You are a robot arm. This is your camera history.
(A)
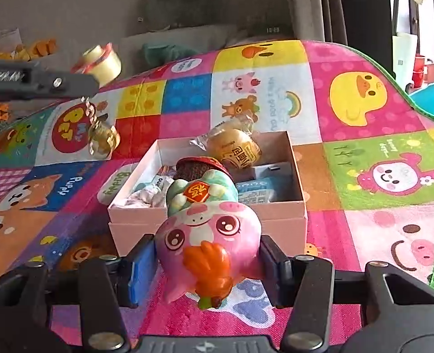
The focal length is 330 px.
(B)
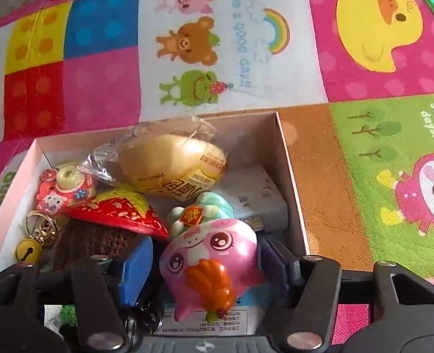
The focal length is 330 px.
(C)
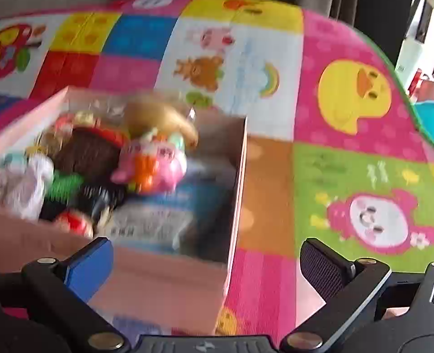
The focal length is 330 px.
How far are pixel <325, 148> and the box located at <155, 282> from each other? 12.5 inches
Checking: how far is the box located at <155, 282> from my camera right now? 6.8 inches
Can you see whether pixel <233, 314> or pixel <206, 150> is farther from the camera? pixel <206, 150>
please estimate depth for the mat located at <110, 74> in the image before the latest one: 14.4 inches
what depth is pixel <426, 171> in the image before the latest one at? 10.2 inches
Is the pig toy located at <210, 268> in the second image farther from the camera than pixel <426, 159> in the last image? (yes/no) no
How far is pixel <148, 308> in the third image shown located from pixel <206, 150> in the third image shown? 7.9 inches
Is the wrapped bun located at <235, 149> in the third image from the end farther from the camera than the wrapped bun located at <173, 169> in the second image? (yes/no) yes
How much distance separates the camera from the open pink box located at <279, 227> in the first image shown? 12.5 inches
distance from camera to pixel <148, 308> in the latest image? 6.8 inches
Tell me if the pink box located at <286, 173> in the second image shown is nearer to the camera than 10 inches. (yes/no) yes
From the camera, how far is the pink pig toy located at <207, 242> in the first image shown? 4.4 inches
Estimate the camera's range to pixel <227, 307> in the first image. 11.3 inches
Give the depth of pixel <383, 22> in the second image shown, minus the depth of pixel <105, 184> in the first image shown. -8.2 inches
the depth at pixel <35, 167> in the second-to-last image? 9.6 inches
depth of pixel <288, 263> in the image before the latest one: 3.8 inches
